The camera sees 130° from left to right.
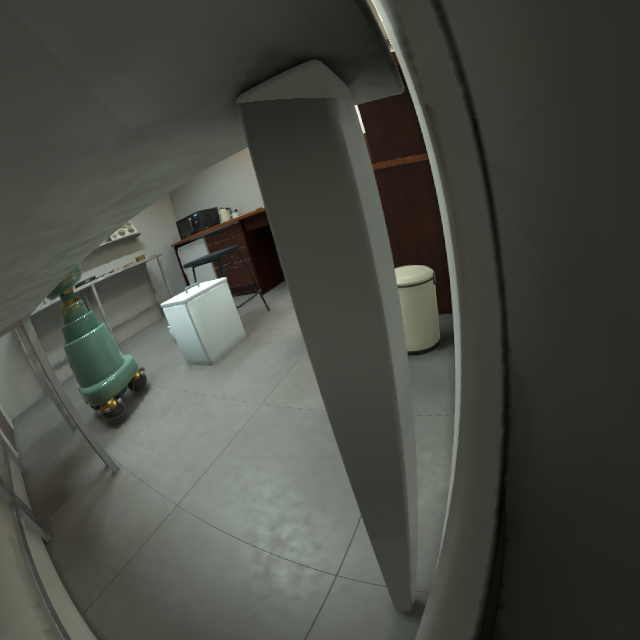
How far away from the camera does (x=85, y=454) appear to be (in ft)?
3.403

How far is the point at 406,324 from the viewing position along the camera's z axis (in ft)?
4.009

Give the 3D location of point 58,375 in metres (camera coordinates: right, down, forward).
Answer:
(-3.005, 0.638, 2.218)

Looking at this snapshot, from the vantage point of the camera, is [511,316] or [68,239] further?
[511,316]

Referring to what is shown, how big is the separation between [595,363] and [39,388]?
390.8cm

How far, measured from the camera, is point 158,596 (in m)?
0.408

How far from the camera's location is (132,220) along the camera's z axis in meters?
3.214

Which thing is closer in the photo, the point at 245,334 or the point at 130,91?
the point at 130,91

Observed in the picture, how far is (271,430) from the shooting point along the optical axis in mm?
1039

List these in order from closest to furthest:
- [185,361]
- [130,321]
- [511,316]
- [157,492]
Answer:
[511,316], [157,492], [185,361], [130,321]

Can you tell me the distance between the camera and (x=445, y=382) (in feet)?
3.377

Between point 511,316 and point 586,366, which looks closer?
point 586,366

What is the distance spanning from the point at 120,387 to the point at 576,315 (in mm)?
1852

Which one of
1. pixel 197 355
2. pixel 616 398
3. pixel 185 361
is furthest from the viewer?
pixel 185 361

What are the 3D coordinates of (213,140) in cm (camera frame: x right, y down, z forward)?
(-5.5, -9.3, 12.0)

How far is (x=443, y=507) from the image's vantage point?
1.859 ft

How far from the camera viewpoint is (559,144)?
18.8 cm

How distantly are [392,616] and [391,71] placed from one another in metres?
0.773

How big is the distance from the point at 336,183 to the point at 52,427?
2.544m

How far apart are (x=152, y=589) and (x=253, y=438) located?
68.9 cm

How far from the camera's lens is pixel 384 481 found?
13.8 centimetres

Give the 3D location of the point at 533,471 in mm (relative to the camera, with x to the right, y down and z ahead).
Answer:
(382, 271, 353)

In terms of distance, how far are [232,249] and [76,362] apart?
1.446m
